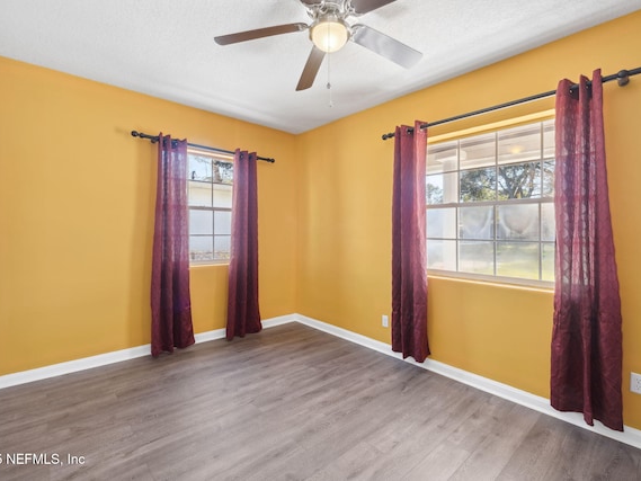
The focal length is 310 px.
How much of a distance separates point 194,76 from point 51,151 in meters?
1.41

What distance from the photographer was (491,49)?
7.59 ft

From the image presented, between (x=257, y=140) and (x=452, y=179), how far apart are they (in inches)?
98.6

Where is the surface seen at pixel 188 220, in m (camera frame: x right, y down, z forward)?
(-1.45, -0.22, 3.37)

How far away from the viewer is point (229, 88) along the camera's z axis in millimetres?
3011

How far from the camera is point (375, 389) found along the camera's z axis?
2539mm

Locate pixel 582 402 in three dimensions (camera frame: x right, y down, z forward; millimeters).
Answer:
(1731, 1068, 2012)

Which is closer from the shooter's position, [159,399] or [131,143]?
[159,399]

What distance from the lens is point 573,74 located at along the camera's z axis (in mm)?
2132

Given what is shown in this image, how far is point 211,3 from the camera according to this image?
188cm

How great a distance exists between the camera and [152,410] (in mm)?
2210

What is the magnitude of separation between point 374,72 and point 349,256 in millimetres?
1970

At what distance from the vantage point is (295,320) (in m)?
4.45

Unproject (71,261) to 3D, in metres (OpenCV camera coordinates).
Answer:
(-2.27, 0.19, 2.79)

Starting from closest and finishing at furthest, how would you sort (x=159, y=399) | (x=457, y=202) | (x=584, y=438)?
(x=584, y=438), (x=159, y=399), (x=457, y=202)

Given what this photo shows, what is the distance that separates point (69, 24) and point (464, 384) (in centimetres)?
404

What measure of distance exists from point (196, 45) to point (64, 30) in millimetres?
882

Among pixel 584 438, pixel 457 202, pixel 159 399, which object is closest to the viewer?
pixel 584 438

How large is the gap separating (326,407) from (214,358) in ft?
4.59

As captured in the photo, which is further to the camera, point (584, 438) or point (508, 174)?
point (508, 174)

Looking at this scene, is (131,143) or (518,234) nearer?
(518,234)

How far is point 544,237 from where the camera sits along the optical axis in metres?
2.36

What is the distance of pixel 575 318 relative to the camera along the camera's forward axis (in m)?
2.04
